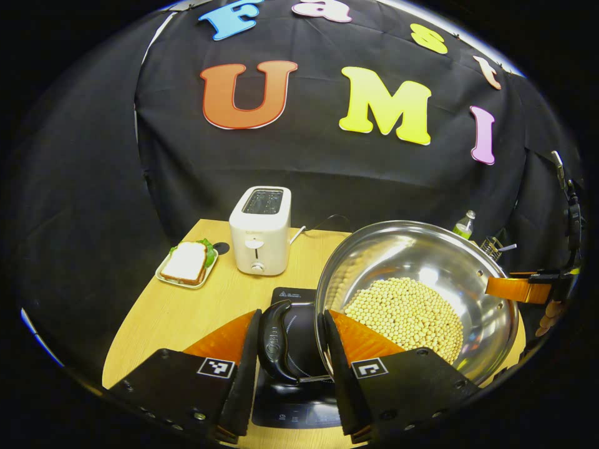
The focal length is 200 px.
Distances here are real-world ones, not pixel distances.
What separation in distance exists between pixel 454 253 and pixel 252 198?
0.43 m

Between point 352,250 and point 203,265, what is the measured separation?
348 millimetres

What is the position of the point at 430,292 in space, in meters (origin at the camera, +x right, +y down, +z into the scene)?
(0.173, 0.101, 0.205)

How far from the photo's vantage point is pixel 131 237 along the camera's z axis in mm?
529

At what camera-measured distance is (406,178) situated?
637 mm

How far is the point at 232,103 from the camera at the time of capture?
0.49 metres

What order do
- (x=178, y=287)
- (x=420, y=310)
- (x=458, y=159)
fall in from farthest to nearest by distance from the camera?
(x=458, y=159)
(x=178, y=287)
(x=420, y=310)

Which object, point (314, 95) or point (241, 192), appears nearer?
point (314, 95)

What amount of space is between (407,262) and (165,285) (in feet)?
1.57

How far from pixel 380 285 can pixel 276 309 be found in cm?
13.7

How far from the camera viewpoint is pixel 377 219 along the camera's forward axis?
0.73 meters

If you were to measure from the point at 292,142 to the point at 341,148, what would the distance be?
0.516 feet

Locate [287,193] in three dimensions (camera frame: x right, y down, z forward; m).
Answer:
(-0.029, -0.090, 0.503)

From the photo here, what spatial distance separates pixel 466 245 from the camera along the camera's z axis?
0.20 metres

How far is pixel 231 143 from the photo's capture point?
0.56m

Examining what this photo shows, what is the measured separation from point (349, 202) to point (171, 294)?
63.3 centimetres

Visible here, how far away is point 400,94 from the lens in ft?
1.52

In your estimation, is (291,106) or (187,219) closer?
(291,106)

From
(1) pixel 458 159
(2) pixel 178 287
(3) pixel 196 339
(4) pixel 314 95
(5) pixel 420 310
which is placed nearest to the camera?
(5) pixel 420 310

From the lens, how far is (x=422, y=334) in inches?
6.11

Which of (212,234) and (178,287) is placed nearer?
(178,287)

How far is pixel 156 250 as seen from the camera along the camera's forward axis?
0.65 meters

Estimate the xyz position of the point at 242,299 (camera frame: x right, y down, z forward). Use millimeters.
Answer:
(-118, 176, 372)
